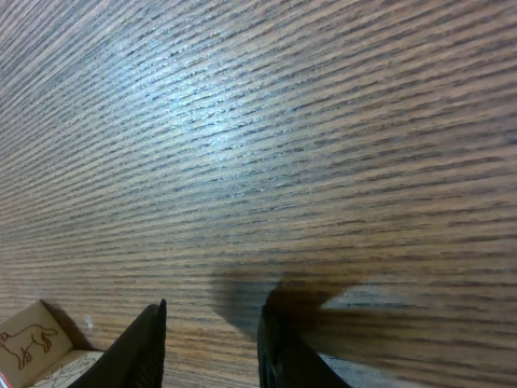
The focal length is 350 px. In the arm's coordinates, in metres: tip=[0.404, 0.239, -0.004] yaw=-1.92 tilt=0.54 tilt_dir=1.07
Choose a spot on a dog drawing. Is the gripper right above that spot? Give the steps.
Dog drawing: pixel (16, 343)
Where the gripper would land: (227, 303)
Error right in the image: about -0.093 m
Error up in the image: about -0.047 m
Image right, in the arm's axes = (cos(yaw), sin(yaw)) = (cos(-1.92), sin(-1.92)) = (-0.342, -0.940)
Image up, in the arm's axes = (-sin(yaw), cos(yaw)) = (0.940, -0.342)
Move = error right * image right + error up * image up = -0.093 * (-0.342, -0.940) + (-0.047) * (0.940, -0.342) = (-0.012, 0.103) m
New position = tip + move = (0.404, 0.239) + (-0.012, 0.103) = (0.392, 0.342) m
Distance to move = sqrt((-0.012)^2 + 0.103^2) = 0.104 m
Lined up (within 0.02 m)? 0.104 >= 0.02, so no
